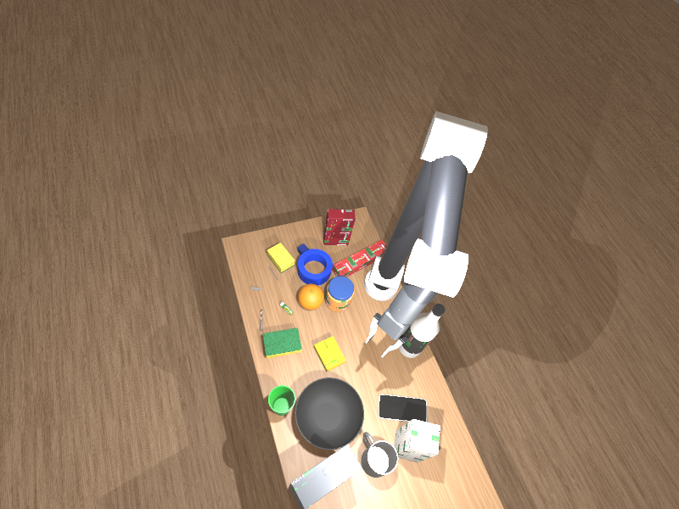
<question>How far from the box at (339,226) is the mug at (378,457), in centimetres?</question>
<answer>71 cm.</answer>
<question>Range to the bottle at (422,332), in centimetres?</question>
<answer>123 cm.</answer>
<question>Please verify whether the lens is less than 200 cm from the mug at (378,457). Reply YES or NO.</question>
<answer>YES.</answer>
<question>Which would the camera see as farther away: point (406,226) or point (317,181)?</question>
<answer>Point (317,181).</answer>
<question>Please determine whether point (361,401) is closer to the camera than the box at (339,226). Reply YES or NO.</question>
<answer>YES.</answer>
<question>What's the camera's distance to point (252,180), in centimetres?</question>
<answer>255 cm.</answer>
